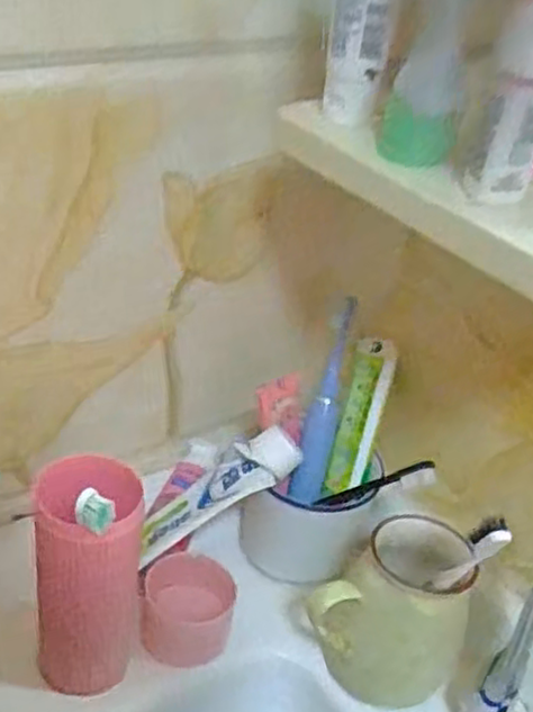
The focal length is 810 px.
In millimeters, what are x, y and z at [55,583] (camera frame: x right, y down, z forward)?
(-120, 130, 442)

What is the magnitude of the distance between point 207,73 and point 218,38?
2.1 cm

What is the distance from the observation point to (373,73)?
1.464 feet

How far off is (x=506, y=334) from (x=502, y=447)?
3.01 inches

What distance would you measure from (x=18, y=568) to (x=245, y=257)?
286 millimetres

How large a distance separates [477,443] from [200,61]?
0.309m

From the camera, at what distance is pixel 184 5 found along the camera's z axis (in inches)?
18.53

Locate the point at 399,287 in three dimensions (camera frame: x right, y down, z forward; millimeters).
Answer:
(96, -49, 615)

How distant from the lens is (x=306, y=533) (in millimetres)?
607

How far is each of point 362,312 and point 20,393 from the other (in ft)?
0.873

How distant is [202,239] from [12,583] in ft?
0.935

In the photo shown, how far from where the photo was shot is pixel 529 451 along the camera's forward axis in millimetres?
539

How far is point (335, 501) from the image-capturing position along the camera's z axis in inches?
21.91

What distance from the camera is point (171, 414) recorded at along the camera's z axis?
25.74 inches

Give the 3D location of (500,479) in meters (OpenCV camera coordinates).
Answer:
(0.159, 0.085, 0.561)

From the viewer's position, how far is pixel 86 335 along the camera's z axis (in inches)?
21.83

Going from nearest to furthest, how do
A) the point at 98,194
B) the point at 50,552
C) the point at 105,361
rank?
1. the point at 50,552
2. the point at 98,194
3. the point at 105,361

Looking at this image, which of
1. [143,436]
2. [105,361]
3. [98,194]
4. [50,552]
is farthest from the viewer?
[143,436]

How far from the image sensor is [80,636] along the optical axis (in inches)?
18.43

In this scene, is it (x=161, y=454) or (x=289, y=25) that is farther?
(x=161, y=454)

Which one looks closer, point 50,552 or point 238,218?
point 50,552

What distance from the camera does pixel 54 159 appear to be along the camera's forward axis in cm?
47.3
